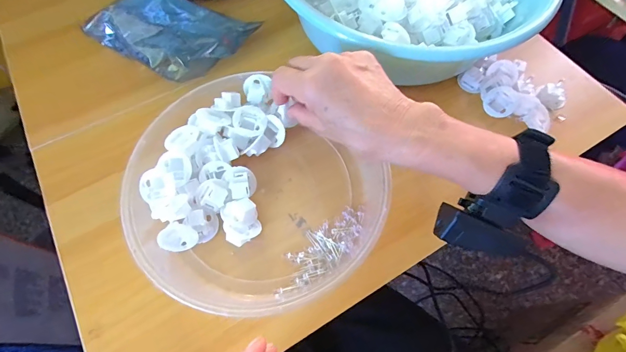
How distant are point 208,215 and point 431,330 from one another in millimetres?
298

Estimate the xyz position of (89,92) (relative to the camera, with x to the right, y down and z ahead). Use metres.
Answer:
(-0.274, -0.102, 0.410)

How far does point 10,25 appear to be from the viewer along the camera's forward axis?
0.43 meters

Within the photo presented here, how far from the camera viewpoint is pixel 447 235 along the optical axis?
274 millimetres

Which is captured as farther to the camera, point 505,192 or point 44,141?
point 44,141

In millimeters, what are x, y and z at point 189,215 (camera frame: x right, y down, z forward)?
(-109, 35, 298)

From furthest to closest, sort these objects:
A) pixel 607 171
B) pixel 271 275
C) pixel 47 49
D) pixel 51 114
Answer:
1. pixel 47 49
2. pixel 51 114
3. pixel 271 275
4. pixel 607 171

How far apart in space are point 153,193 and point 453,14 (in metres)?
0.34

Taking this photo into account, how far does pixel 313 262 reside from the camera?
0.30m

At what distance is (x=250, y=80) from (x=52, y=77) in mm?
265

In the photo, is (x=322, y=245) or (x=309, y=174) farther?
(x=309, y=174)

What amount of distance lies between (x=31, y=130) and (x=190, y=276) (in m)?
0.25

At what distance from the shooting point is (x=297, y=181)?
1.099 ft

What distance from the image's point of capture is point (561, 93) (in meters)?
0.38

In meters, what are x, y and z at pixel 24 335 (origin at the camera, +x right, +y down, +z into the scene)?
(-0.500, 0.276, 0.580)

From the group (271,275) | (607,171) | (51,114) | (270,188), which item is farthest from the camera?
(51,114)

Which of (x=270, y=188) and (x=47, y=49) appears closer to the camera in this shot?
(x=270, y=188)

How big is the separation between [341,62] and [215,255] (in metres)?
0.20

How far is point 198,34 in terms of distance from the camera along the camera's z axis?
0.41 m

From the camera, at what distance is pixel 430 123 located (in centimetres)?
24.6

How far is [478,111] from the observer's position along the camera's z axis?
37.4 cm

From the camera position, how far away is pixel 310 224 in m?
0.32

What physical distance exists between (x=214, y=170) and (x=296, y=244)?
10.4 cm
